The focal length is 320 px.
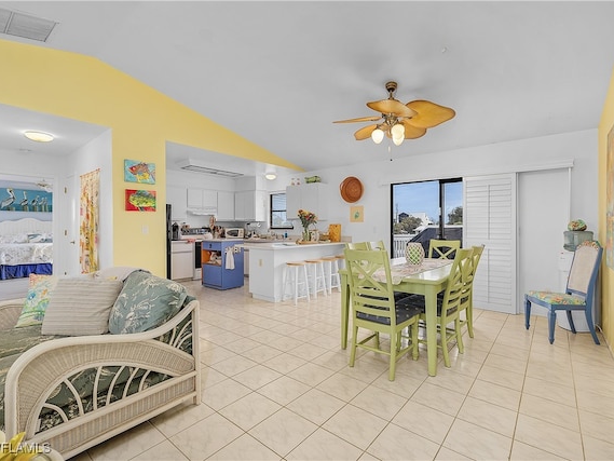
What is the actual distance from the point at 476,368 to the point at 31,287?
11.7ft

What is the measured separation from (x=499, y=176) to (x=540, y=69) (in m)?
1.68

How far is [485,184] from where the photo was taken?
433 centimetres

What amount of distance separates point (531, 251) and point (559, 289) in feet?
1.94

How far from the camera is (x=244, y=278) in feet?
22.2

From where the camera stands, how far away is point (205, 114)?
487cm

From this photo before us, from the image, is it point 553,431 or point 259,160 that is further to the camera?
point 259,160

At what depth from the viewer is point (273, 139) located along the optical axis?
5.42 meters

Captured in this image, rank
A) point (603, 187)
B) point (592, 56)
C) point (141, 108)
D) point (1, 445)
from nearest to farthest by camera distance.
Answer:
1. point (1, 445)
2. point (592, 56)
3. point (603, 187)
4. point (141, 108)

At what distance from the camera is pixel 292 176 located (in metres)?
7.10

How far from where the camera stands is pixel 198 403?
2.11 m

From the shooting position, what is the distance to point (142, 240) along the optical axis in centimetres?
439

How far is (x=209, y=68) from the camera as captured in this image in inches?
144

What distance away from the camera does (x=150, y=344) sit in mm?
1831

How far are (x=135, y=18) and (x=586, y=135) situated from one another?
5063 millimetres

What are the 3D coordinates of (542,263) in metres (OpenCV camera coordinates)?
(3.09, 0.44, 4.01)

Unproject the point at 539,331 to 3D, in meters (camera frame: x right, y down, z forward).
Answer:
(2.57, 1.12, 3.38)

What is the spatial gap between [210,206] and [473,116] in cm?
586

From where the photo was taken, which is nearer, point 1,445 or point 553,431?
point 1,445

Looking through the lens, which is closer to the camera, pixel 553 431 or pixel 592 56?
pixel 553 431

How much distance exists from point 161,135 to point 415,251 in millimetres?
3779

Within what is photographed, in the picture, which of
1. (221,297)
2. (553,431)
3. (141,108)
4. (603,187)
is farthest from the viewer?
(221,297)

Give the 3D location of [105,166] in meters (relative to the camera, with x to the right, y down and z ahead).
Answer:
(-2.67, -0.85, 4.33)
